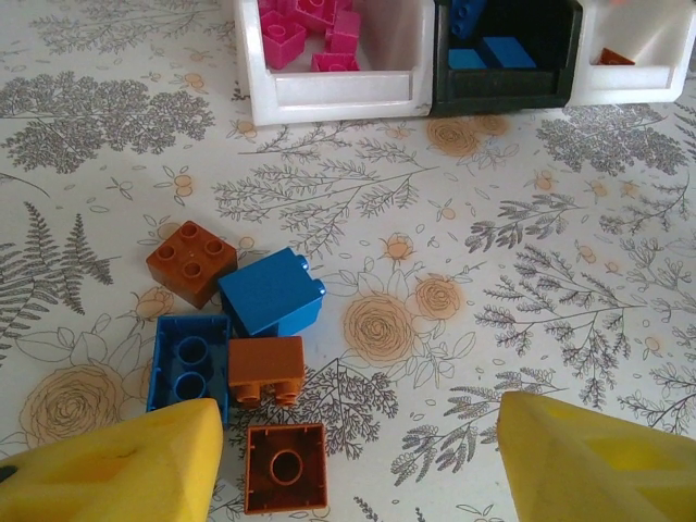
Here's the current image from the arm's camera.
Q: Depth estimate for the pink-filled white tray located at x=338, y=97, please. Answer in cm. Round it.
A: about 27 centimetres
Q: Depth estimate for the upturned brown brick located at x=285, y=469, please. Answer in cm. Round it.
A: about 17 centimetres
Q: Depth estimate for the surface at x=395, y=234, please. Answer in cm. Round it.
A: about 27 centimetres
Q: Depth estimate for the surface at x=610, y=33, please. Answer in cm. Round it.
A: about 40 centimetres
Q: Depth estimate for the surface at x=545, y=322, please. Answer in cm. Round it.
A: about 25 centimetres
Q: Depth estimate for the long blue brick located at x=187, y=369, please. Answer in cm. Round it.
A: about 19 centimetres
